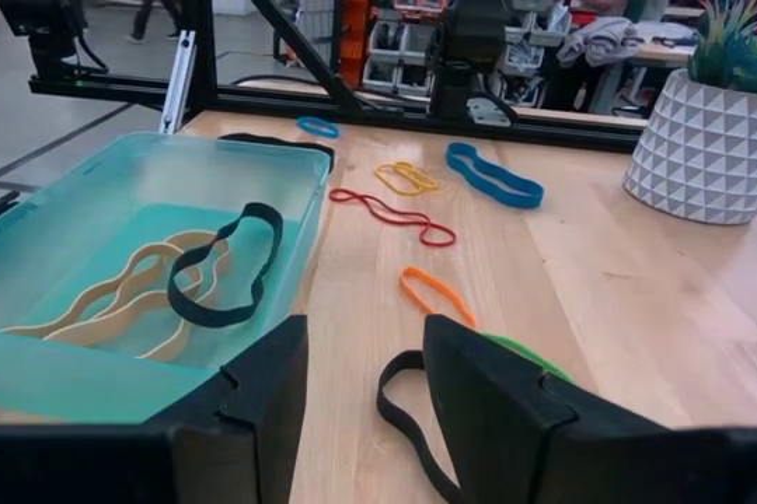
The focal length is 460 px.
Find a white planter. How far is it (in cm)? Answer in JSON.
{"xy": [697, 174], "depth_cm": 43.9}
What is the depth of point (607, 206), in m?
0.48
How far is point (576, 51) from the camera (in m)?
1.87
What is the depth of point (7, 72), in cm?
369.9
